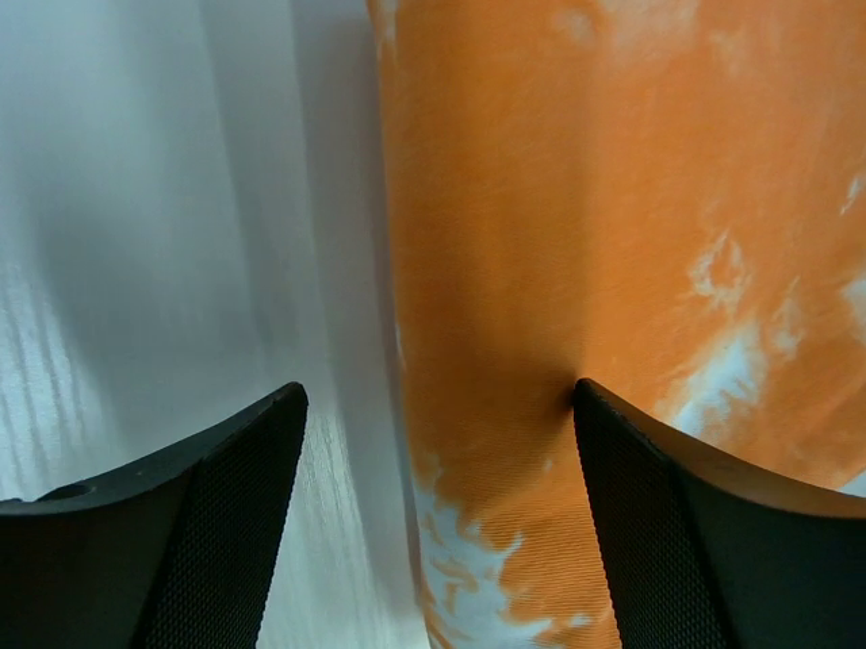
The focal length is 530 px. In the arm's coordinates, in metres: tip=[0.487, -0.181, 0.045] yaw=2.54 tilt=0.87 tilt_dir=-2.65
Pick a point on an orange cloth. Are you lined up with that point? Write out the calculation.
Orange cloth: pixel (627, 179)
Going straight down, the gripper lands at: (434, 392)
Error right in the picture ≈ 0.045 m
Error up in the picture ≈ 0.058 m
Picture right, in the arm's axes = (cos(yaw), sin(yaw)) = (cos(2.54), sin(2.54)) = (-0.824, 0.566)
Picture up, in the arm's axes = (-sin(yaw), cos(yaw)) = (-0.566, -0.824)
Move = error right · picture right + error up · picture up = 0.045 · (-0.824, 0.566) + 0.058 · (-0.566, -0.824) = (-0.070, -0.022) m
Goal = tip + move = (0.487, -0.181) + (-0.070, -0.022) = (0.417, -0.203) m
Length of the move = √((-0.070)² + (-0.022)²) = 0.073 m
Lined up (within 0.02 m)? 0.073 ≥ 0.02, so no
